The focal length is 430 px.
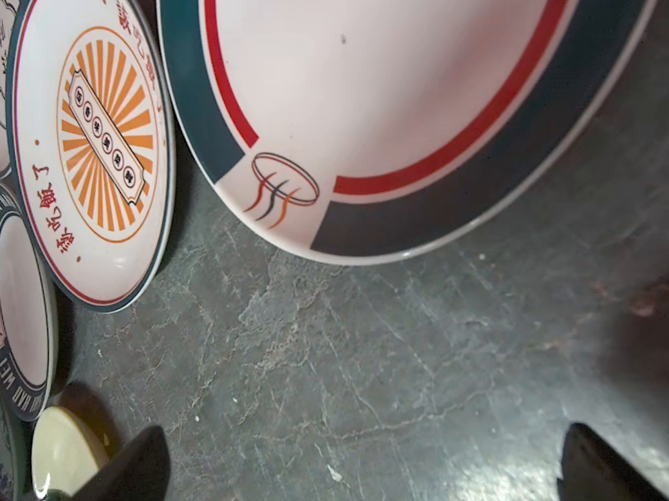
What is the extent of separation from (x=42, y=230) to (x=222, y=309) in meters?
0.166

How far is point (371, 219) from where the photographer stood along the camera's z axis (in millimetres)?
133

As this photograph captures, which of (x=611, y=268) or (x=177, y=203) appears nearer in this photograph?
(x=611, y=268)

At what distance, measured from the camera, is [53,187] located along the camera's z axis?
0.294 m

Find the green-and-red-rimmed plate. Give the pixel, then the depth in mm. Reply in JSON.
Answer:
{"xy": [390, 0], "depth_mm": 126}

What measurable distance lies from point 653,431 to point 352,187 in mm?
101

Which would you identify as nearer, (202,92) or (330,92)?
(330,92)

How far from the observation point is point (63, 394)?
1.205 ft

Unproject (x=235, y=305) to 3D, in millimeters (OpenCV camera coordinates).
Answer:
(-45, 23, 207)

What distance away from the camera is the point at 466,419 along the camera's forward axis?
0.454ft

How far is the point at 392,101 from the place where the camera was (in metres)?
0.131

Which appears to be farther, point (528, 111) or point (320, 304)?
point (320, 304)

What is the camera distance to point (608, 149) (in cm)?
10.0

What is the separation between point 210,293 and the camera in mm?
218

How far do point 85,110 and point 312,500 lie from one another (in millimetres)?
232

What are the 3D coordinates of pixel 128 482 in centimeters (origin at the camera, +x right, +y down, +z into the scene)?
(-3.9, 4.1, 8.9)

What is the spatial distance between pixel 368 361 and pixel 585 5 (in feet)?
0.399

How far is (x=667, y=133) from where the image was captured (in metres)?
0.092
